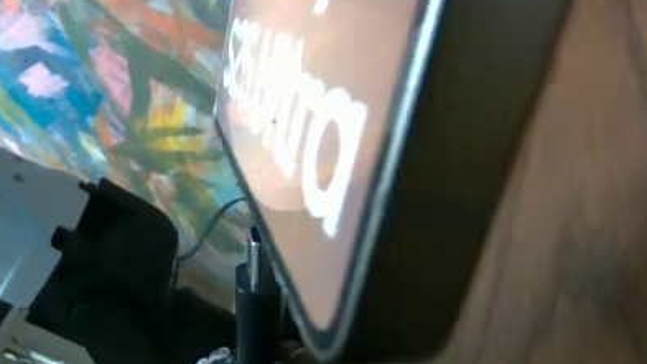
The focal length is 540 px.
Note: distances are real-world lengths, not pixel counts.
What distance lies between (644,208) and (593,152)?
1.82 inches

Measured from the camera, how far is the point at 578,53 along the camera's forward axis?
343 mm

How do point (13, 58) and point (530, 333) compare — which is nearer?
point (530, 333)

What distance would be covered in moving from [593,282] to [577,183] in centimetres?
5.8

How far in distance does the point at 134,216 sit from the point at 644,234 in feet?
0.81

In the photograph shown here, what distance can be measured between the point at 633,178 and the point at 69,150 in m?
1.36

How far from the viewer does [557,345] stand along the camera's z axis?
0.24 m

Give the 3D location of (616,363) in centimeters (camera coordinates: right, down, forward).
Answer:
(10.9, 6.9, 21.8)

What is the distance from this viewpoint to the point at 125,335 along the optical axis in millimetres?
280

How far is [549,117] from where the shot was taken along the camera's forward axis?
0.33 m

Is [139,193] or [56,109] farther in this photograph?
[139,193]

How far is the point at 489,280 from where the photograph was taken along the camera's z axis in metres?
0.28

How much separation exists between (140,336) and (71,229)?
0.232ft

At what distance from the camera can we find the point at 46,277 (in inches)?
10.05

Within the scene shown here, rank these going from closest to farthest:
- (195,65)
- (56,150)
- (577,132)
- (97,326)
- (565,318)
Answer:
1. (565,318)
2. (97,326)
3. (577,132)
4. (195,65)
5. (56,150)

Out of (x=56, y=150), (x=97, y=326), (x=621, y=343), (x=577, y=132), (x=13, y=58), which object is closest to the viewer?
(x=621, y=343)

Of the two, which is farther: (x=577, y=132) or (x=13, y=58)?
(x=13, y=58)

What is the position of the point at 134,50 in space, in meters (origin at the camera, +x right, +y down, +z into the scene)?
(-0.366, -0.255, 0.994)

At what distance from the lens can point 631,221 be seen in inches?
9.89

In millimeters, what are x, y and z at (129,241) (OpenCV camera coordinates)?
(-109, 33, 287)

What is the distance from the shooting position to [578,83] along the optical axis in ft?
1.07

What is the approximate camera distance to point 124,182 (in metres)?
1.39

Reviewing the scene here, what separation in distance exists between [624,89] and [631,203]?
0.242 feet
